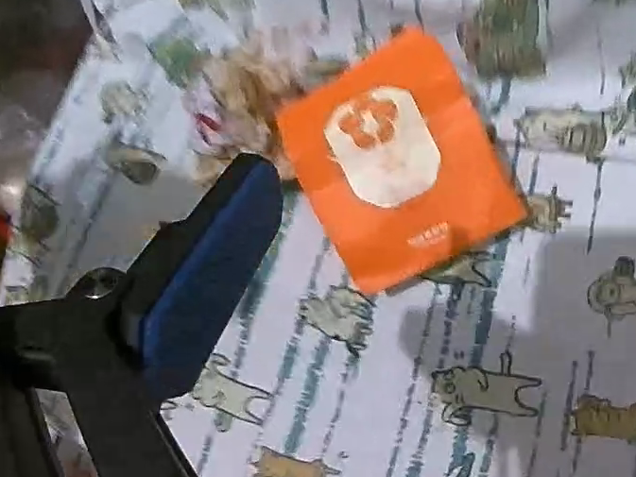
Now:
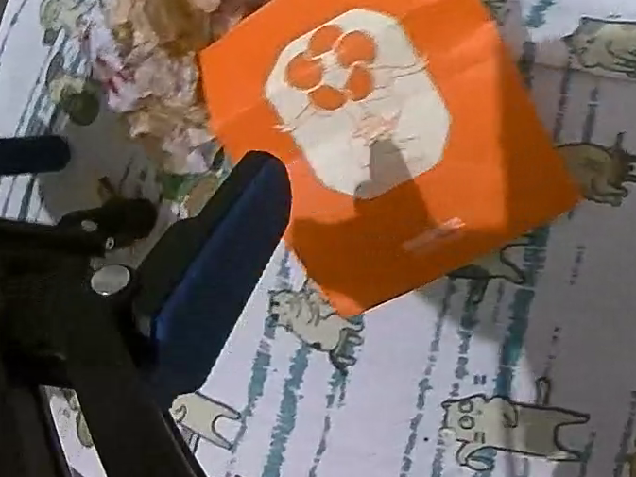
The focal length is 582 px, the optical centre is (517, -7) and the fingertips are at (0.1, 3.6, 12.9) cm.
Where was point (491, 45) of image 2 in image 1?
[470, 112]
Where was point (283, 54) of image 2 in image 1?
[337, 111]
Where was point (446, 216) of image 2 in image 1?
[438, 221]
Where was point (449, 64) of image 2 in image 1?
[442, 122]
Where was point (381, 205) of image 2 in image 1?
[394, 212]
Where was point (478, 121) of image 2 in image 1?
[461, 159]
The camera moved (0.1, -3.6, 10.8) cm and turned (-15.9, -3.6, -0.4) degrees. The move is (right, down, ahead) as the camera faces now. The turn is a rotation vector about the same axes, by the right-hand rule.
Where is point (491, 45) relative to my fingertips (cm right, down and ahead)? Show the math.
Same point in image 1: (470, 112)
Lens distortion: small
Without the rotation = (470, 112) rotated by (15.9, 3.6, 0.4) degrees = (507, -52)
Parallax in y = -52 − 45 = -97 px
Pixels from centre = -52 − (-7) = -45 px
Depth = (focal length × move down − pixels from centre × move ahead) / parallax = (582 × (-3.6) − (-45) × 10.8) / (-97) = (-2095.2 − (-486)) / (-97) = -1609.2 / (-97) = 16.6 cm
Right of the camera = (x − centre x) × depth / focal length = (491 − 517) × 16.6 / 582 = -0.7 cm
Down from the camera = (y − centre y) × depth / focal length = (45 − (-7)) × 16.6 / 582 = 1.5 cm
From the fingertips = (right, down, depth) − fingertips = (-0.7, 1.5, 16.6) − (0.1, 3.6, 12.9) = (-0.8, -2.1, 3.7) cm
Is that point where the fingertips would close? no
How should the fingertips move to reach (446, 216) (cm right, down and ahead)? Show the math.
Same point in image 1: (438, 221)
Lens distortion: noticeable, but triangulation still works here
Without the rotation = (438, 221) rotated by (15.9, 3.6, 0.4) degrees = (478, 48)
Parallax in y = 48 − 216 = -168 px
Pixels from centre = 48 − (-7) = 55 px
Depth = (focal length × move down − pixels from centre × move ahead) / parallax = (582 × (-3.6) − 55 × 10.8) / (-168) = (-2095.2 − 594) / (-168) = -2689.2 / (-168) = 16.0 cm
Right of the camera ≈ -2.1 cm
Down from the camera ≈ 6.5 cm
From the fingertips = (right, down, depth) − fingertips = (-2.1, 6.5, 16.0) − (0.1, 3.6, 12.9) = (-2.2, 2.9, 3.1) cm
Is that point where the fingertips would close? no
